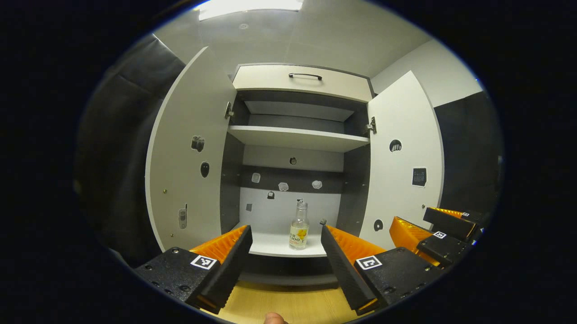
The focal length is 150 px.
Comparing the surface at [266, 59] with the surface at [384, 139], the nearer to the camera is the surface at [384, 139].
distance from the surface at [304, 246] to the surface at [266, 59] is roughly 1730 mm
In this photo, of the surface at [322, 181] and the surface at [304, 246], the more distant one is the surface at [322, 181].
The estimated depth of the surface at [258, 127] from the camera is 422 mm.
